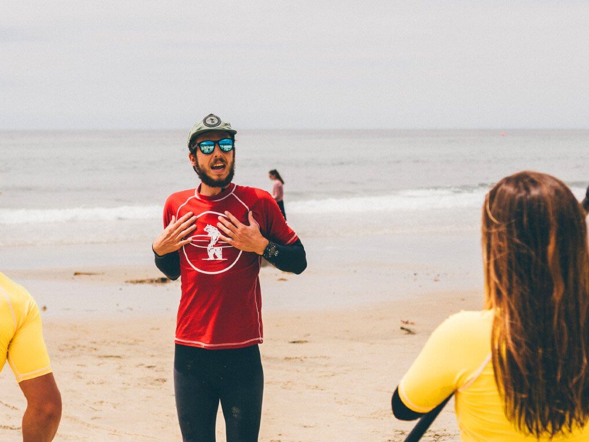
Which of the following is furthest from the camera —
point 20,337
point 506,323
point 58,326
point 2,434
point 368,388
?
point 58,326

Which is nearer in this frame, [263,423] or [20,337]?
[20,337]

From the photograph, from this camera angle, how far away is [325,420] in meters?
6.47

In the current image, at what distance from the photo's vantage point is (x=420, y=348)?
8733 mm

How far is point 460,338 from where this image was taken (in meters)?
1.88

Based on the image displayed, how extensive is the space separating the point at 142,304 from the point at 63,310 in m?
1.03

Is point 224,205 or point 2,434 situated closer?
point 224,205

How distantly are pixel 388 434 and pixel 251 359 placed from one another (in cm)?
266

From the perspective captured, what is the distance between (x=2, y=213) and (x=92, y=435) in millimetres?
19872

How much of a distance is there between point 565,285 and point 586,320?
99 millimetres

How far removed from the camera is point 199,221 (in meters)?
3.78

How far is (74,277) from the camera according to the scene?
12.9 metres

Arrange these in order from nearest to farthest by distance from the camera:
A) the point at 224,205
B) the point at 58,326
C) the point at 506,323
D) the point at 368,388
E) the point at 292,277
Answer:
1. the point at 506,323
2. the point at 224,205
3. the point at 368,388
4. the point at 58,326
5. the point at 292,277

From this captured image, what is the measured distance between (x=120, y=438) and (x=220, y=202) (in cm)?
290

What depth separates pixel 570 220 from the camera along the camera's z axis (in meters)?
1.86

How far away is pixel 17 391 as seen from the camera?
22.9 feet

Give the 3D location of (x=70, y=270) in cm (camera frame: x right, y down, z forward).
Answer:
(-364, 81, 1356)

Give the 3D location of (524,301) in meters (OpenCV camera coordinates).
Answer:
(0.49, 0.17, 1.86)

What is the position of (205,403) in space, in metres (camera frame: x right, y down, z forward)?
(-0.40, 0.82, 3.77)

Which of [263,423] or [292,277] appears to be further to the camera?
[292,277]

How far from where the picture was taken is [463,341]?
1882 millimetres

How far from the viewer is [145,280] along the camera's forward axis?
41.6ft

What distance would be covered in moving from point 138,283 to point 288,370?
199 inches
